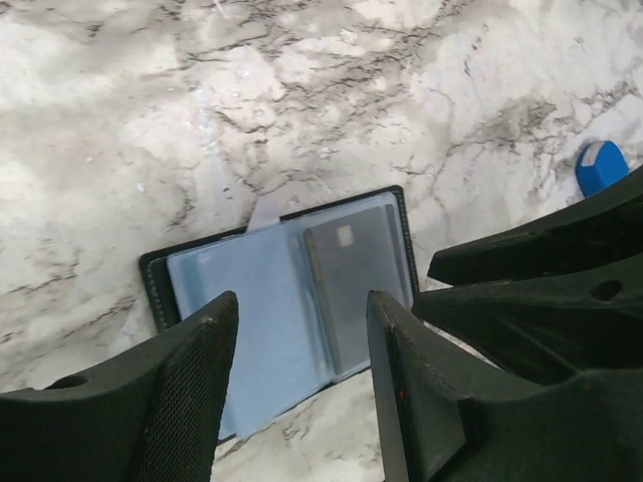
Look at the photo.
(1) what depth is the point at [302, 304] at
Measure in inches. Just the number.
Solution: 9.1
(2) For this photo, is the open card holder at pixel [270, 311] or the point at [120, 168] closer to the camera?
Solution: point at [120, 168]
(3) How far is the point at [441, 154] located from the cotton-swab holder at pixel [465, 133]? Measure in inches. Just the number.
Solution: Not in the image
